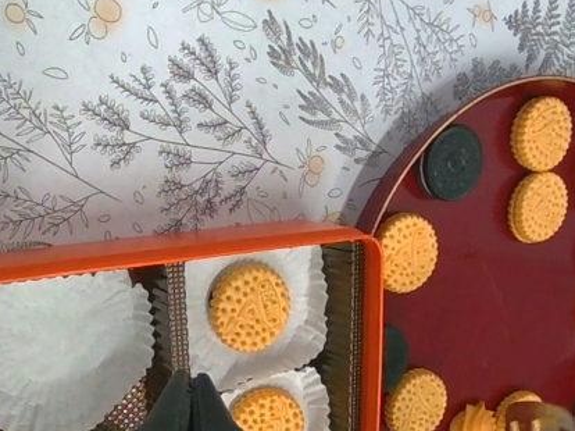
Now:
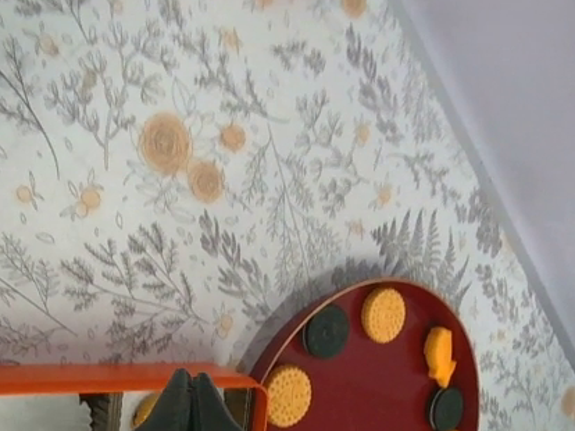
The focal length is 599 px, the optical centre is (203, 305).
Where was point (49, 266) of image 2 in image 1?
[67, 111]
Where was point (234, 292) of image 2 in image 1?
[322, 122]
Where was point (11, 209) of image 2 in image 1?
[2, 36]
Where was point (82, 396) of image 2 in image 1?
[135, 276]
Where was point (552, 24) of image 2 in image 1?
out of view
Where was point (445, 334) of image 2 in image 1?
out of view
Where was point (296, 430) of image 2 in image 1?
[421, 295]
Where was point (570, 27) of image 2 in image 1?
out of view
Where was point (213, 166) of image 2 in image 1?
out of view
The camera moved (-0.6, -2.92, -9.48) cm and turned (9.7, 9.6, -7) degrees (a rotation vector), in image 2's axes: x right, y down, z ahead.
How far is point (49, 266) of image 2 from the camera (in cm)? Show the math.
Match in image 1: (67, 111)
Lens distortion: small
Corrected for the turn = (67, 111) rotated by (-9.7, -9.6, 7) degrees = (-16, 190)
Shift in y = 190 - 266 = -76 px
Pixels from centre = 190 - 305 = -115 px
Depth = (focal length * move down - pixels from centre * move ahead) / shift = (599 * (-2.92) - (-115) * (-9.48)) / (-76) = (-1749.08 - 1090.2) / (-76) = -2839.28 / (-76) = 37.4 cm
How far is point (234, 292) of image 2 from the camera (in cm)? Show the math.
Match in image 1: (322, 122)
Lens distortion: small
Corrected for the turn = (322, 122) rotated by (-9.7, -9.6, 7) degrees = (232, 240)
Shift in y = 240 - 292 = -52 px
Pixels from centre = 240 - 305 = -65 px
Depth = (focal length * move down - pixels from centre * move ahead) / shift = (599 * (-2.92) - (-65) * (-9.48)) / (-52) = (-1749.08 - 616.2) / (-52) = -2365.28 / (-52) = 45.5 cm
